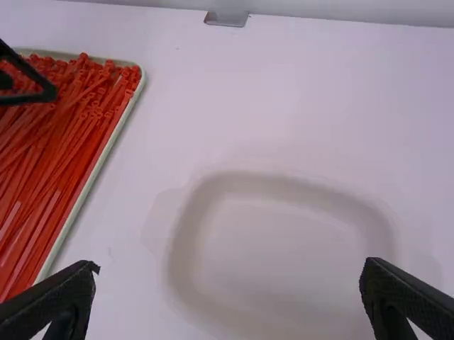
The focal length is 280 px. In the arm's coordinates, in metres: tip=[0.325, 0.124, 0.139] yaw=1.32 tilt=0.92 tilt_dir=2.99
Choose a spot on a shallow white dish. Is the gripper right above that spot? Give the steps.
Shallow white dish: pixel (277, 248)
Going straight down, the gripper lands at: (254, 297)
Error right in the picture ~ 0.022 m
Error up in the picture ~ 0.042 m
Picture right, in the arm's axes = (cos(yaw), sin(yaw)) = (cos(1.32), sin(1.32)) = (0.248, 0.969)
Picture up, in the arm's axes = (-sin(yaw), cos(yaw)) = (-0.969, 0.248)
Move = error right * picture right + error up * picture up = 0.022 * (0.248, 0.969) + 0.042 * (-0.969, 0.248) = (-0.035, 0.032) m
Goal = tip + move = (0.325, 0.124) + (-0.035, 0.032) = (0.290, 0.156) m
Length of the move = sqrt((-0.035)**2 + 0.032**2) = 0.047 m
Lined up (within 0.02 m)? 0.047 >= 0.02, so no
